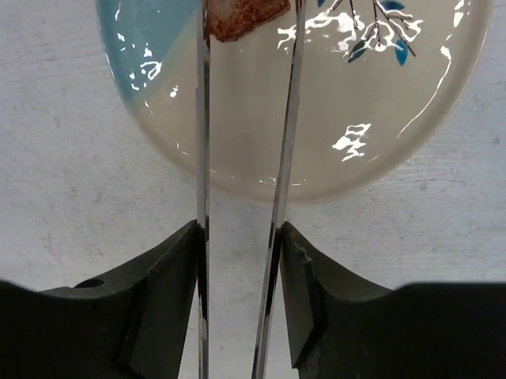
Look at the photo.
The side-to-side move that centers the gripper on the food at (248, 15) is 3 mm right.
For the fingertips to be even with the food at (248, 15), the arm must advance 97 mm.
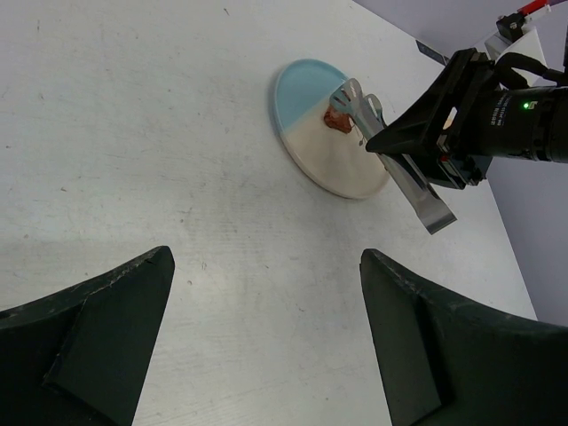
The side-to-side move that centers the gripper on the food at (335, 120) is 81 mm right.
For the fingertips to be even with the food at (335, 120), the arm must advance 310 mm.
